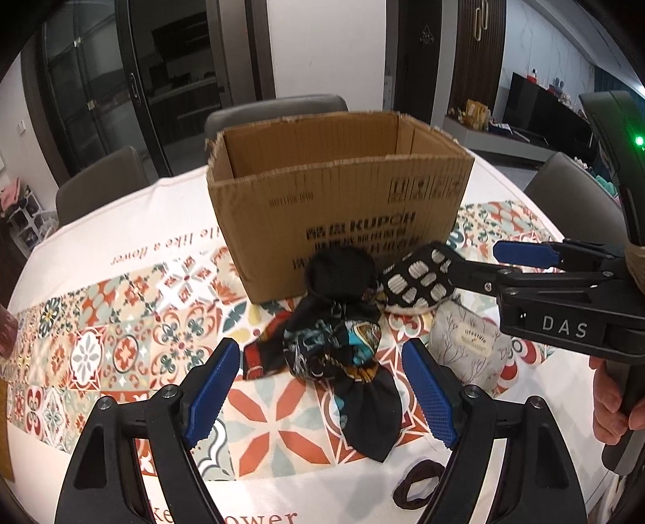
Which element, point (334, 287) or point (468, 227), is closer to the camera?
point (334, 287)

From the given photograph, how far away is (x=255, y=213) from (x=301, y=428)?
18.5 centimetres

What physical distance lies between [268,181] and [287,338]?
0.430ft

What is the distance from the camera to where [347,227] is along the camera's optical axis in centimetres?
21.2

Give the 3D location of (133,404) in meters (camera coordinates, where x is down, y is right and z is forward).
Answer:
(0.050, -0.068, 0.059)

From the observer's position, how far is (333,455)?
6.58 inches

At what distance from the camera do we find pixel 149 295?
282 mm

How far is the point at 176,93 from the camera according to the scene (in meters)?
2.145

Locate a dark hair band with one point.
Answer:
[419,485]

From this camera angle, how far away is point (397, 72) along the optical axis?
257.0cm

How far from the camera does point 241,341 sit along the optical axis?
9.52 inches

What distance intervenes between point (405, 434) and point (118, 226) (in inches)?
23.88

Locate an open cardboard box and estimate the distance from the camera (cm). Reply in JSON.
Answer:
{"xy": [340, 194], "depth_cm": 18.5}

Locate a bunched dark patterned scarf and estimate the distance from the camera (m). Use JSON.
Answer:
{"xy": [340, 348], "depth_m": 0.190}

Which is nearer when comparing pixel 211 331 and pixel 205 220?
pixel 211 331

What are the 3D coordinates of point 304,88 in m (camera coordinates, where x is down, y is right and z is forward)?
(-0.902, -0.090, 1.064)

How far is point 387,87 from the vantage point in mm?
2782

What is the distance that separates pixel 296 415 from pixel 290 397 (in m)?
0.018

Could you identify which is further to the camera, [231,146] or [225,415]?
[231,146]

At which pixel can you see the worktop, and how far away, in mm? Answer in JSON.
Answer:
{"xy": [120, 218], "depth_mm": 417}

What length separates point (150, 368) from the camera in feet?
0.709
